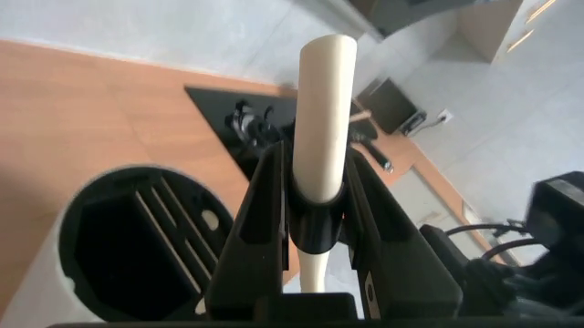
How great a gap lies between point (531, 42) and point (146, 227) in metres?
2.003

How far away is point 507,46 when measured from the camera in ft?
4.679

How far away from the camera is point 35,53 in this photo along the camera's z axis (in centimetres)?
48.2

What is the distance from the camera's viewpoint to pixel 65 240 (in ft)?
0.545

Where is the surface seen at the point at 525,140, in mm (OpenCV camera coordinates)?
(1275, -146, 1577)

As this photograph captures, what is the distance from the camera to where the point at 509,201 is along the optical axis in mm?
1635

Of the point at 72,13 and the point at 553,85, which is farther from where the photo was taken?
the point at 553,85

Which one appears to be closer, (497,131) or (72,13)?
(72,13)

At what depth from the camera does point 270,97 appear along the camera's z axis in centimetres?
102.0

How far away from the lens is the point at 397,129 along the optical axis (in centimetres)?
168.2

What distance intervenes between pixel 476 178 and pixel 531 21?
0.824 m

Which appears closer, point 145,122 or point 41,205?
point 41,205

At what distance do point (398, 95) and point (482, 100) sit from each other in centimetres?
48.6

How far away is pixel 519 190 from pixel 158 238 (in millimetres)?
1953

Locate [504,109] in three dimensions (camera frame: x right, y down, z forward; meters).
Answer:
(1.182, -0.321, 1.608)

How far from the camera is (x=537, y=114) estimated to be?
5.044 feet

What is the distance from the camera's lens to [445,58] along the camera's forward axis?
1720 millimetres
